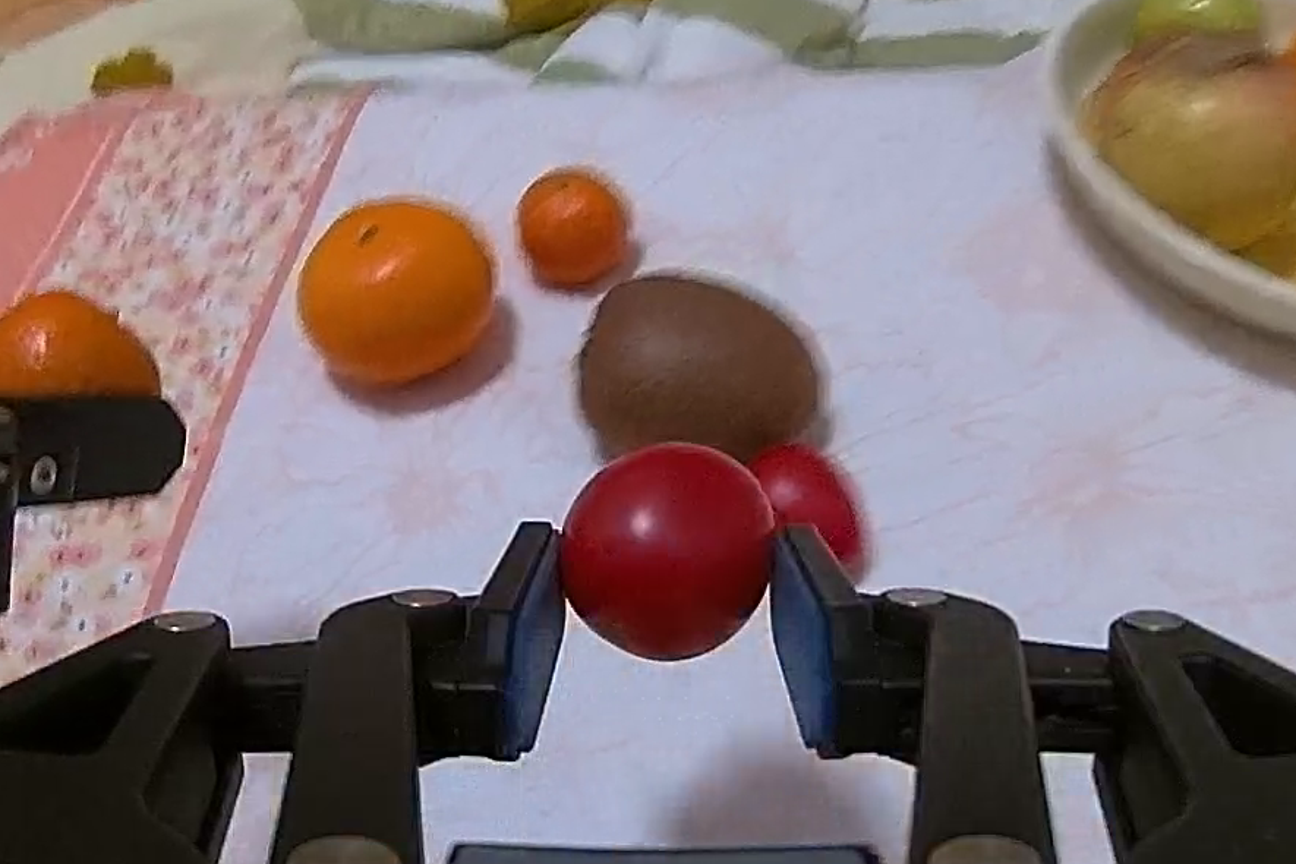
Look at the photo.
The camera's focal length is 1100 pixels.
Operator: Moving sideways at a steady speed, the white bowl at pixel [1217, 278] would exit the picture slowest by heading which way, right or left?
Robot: Left.
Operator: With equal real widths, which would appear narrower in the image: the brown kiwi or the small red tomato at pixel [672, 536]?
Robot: The brown kiwi.
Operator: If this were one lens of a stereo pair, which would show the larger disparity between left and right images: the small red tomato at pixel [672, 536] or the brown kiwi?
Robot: The small red tomato.
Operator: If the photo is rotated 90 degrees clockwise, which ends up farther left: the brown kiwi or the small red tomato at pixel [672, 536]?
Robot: The small red tomato.
